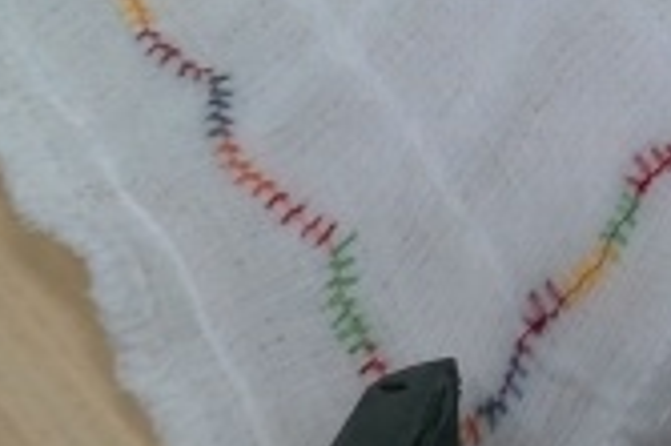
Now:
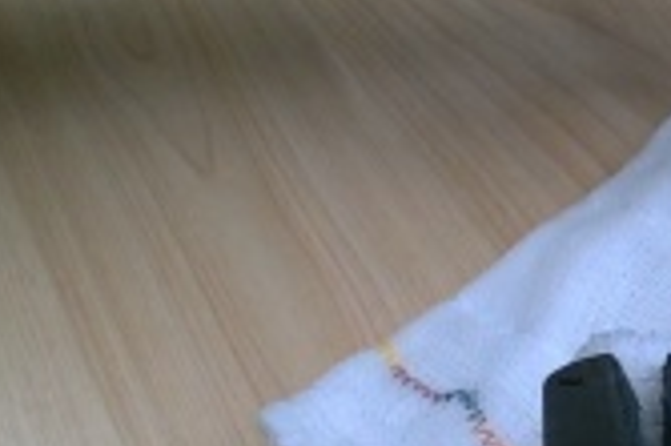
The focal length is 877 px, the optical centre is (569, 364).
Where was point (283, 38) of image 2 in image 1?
out of view
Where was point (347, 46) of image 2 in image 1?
out of view
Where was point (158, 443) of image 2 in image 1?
out of view
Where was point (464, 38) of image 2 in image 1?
out of view
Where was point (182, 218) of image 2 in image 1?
out of view
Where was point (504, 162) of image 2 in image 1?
out of view
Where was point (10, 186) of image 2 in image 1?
out of view
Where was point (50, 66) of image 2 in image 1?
out of view
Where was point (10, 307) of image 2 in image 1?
out of view
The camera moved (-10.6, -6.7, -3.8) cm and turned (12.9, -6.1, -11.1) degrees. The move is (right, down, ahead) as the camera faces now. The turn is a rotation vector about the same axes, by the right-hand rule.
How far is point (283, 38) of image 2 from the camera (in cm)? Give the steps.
Same point in image 1: out of view, so can't triangulate
Depth ≈ 25.2 cm
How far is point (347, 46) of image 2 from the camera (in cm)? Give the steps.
Same point in image 1: out of view, so can't triangulate
Depth ≈ 25.3 cm
